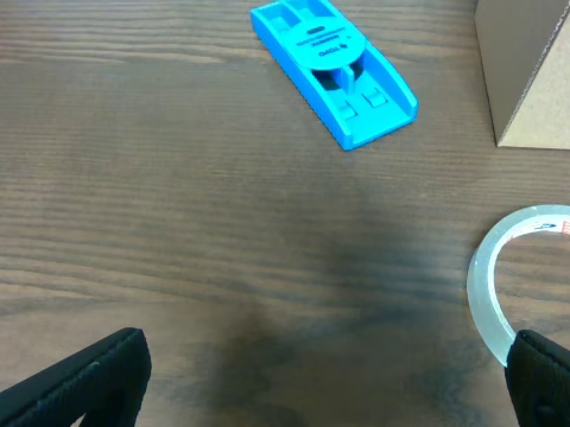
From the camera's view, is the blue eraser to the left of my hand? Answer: No.
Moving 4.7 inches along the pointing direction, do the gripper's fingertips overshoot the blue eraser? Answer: No.
